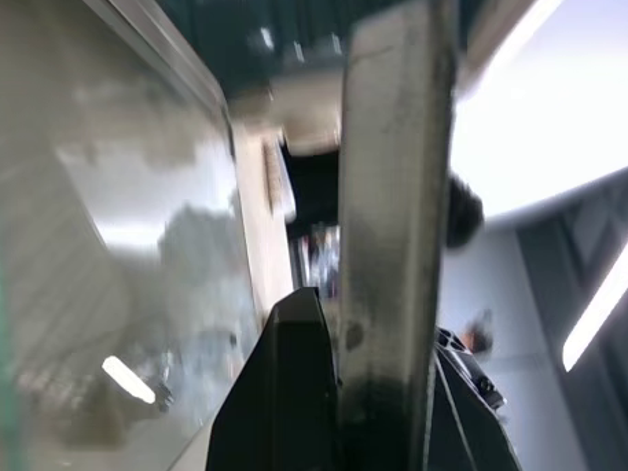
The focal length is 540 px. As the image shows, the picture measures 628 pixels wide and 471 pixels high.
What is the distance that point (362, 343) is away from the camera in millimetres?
59

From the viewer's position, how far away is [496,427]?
0.217ft

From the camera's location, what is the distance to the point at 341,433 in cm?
6.0

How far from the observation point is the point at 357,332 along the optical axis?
60 mm

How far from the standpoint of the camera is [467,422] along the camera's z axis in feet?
0.22

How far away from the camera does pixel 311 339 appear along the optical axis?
0.240ft
